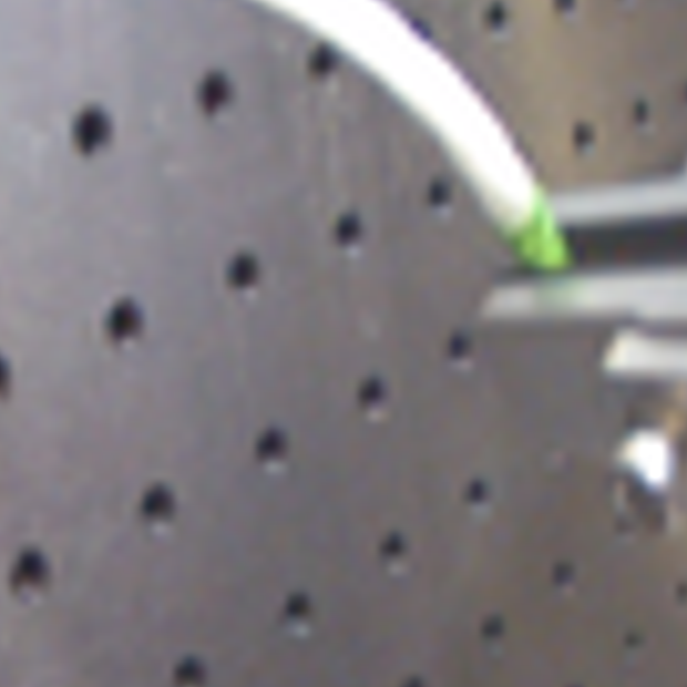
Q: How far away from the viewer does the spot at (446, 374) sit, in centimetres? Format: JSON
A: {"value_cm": 22.2}
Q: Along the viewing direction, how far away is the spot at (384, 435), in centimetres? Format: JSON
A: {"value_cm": 21.2}
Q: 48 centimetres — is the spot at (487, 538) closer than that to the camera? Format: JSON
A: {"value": true}
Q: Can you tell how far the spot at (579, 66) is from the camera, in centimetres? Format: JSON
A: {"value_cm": 24.7}
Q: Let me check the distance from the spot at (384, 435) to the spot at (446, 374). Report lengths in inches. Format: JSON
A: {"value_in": 0.7}
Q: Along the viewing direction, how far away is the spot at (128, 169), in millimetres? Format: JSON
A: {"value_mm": 175}
